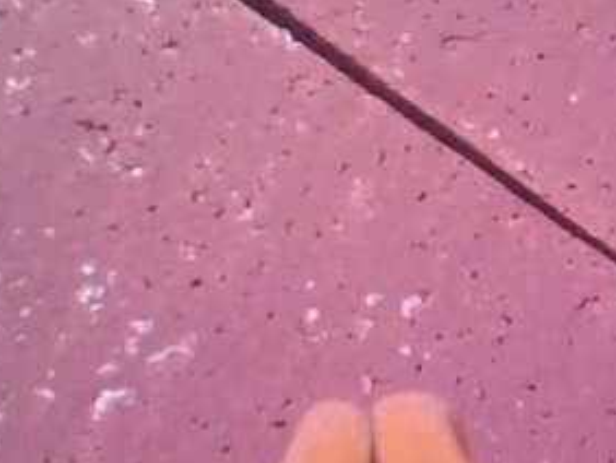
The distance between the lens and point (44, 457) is 17.8 cm.
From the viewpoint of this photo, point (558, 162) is 18.9 cm away.
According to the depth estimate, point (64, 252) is 18.1 cm from the camera.
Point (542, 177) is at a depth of 18.9 cm.
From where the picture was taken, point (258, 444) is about 18.1 cm away.
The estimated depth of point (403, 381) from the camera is 18.3 cm.
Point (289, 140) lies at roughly 18.7 cm from the camera.
